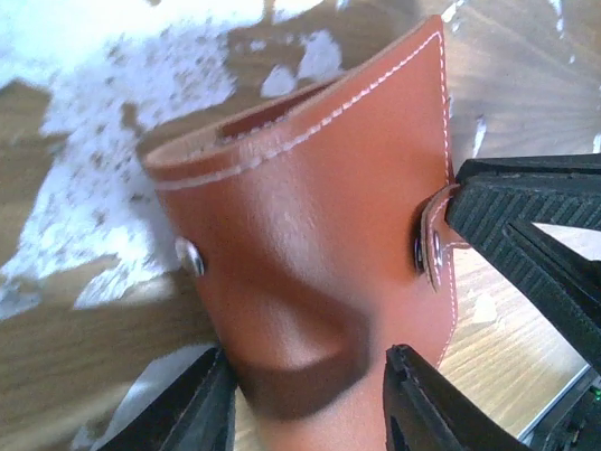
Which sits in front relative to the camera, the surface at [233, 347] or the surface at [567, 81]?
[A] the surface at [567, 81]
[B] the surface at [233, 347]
B
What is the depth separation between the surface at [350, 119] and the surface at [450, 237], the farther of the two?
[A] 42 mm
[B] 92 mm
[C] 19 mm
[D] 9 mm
A
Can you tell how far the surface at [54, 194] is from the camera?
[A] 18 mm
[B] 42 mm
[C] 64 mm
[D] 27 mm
C
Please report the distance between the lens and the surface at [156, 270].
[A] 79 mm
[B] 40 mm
A
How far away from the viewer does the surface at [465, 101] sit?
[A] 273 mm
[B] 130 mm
B
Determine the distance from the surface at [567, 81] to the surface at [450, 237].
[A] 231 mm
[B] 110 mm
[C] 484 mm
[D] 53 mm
B
